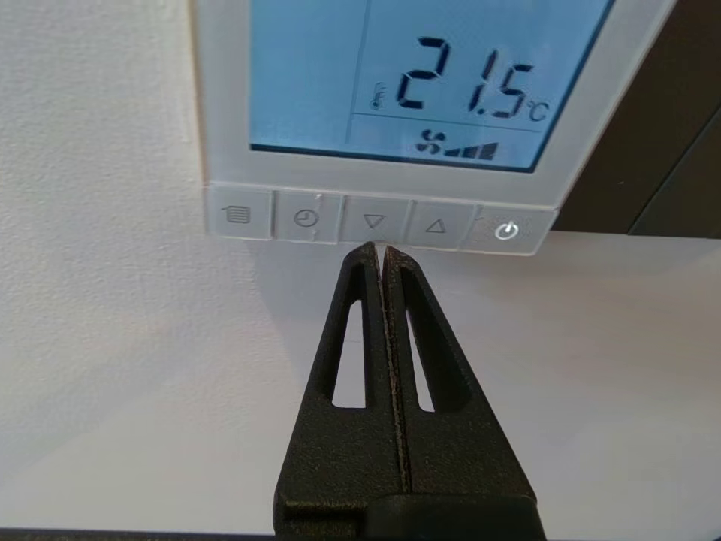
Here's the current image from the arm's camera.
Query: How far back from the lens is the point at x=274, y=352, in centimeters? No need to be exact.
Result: 18 cm
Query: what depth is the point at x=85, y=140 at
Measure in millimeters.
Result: 115 mm
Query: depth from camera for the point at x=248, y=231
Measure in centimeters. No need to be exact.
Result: 12 cm
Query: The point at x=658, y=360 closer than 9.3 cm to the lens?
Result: nope
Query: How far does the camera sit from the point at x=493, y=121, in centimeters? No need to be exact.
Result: 10 cm
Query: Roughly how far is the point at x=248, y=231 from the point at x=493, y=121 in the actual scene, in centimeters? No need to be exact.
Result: 6 cm
